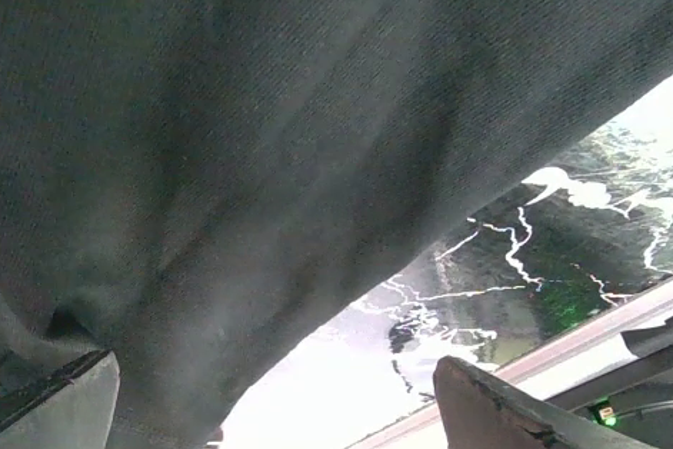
Centering the tool tip on the black cloth at pixel x=162, y=153 calls for a sideways translation of 26 millimeters left.
